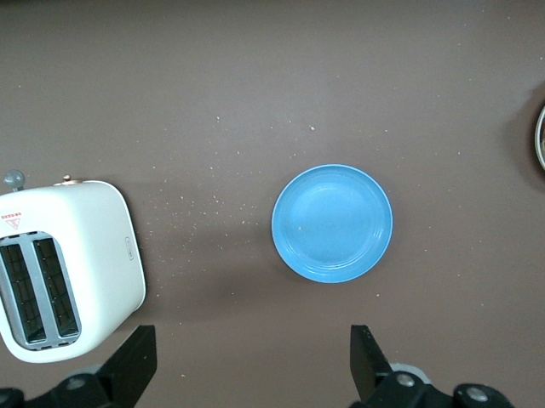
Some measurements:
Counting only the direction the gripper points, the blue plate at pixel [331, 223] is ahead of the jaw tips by 0.392 m.
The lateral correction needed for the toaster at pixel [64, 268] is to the left.
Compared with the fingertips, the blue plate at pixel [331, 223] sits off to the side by 0.104 m right.
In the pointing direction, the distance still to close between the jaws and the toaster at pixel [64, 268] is 0.231 m.
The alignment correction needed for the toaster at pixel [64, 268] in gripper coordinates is 0.246 m left and 0.032 m down.
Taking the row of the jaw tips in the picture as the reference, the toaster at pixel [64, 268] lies above it.
